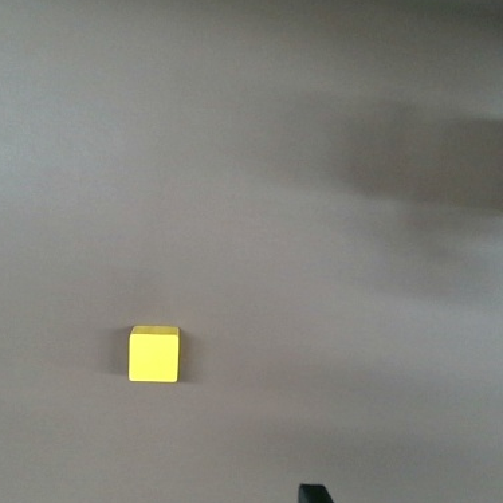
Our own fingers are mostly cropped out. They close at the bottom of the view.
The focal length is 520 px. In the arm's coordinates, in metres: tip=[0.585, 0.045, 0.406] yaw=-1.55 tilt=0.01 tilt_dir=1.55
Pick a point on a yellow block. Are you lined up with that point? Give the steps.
Yellow block: pixel (156, 345)
Spot straight below the gripper: (175, 319)
Error right in the image ≈ -0.018 m
Error up in the image ≈ -0.019 m
Image right, in the arm's axes = (cos(yaw), sin(yaw)) = (cos(-1.55), sin(-1.55)) = (0.021, -1.000)
Image up, in the arm's axes = (-sin(yaw), cos(yaw)) = (1.000, 0.021)
Move = error right × image right + error up × image up = -0.018 × (0.021, -1.000) + (-0.019) × (1.000, 0.021) = (-0.019, 0.018) m
Goal = tip + move = (0.585, 0.045) + (-0.019, 0.018) = (0.566, 0.063) m
Distance to move = √((-0.019)² + 0.018²) = 0.026 m
Lined up (within 0.02 m)? 0.026 ≥ 0.02, so no
